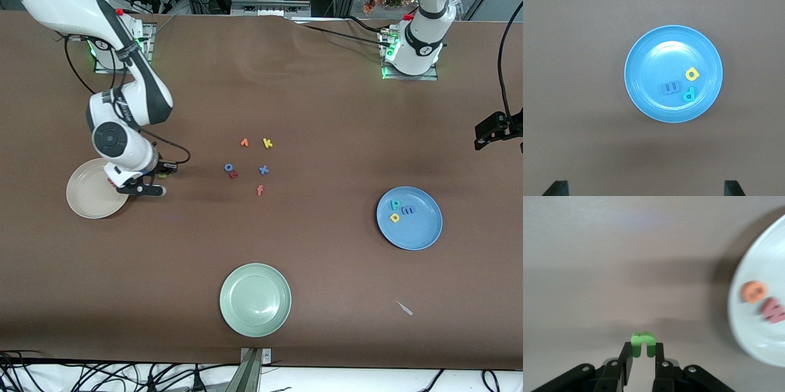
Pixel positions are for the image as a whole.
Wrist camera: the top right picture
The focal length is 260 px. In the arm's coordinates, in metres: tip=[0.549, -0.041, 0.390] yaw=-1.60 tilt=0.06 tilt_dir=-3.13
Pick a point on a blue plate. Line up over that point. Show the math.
Blue plate: at (649, 56)
Where the gripper would land: (658, 89)
Error right in the picture ≈ -0.018 m
Error up in the picture ≈ 0.069 m
Picture right, in the arm's axes = (cos(yaw), sin(yaw)) = (cos(-1.60), sin(-1.60)) = (-0.029, -1.000)
Picture up, in the arm's axes = (-sin(yaw), cos(yaw)) = (1.000, -0.029)
Move = error right × picture right + error up × picture up = -0.018 × (-0.029, -1.000) + 0.069 × (1.000, -0.029) = (0.070, 0.016) m
Target = tip + move = (0.549, -0.041) + (0.070, 0.016) = (0.619, -0.025) m
Distance to move = √(0.070² + 0.016²) = 0.072 m
Lined up before moving (within 0.02 m)? 0.072 ≥ 0.02, so no
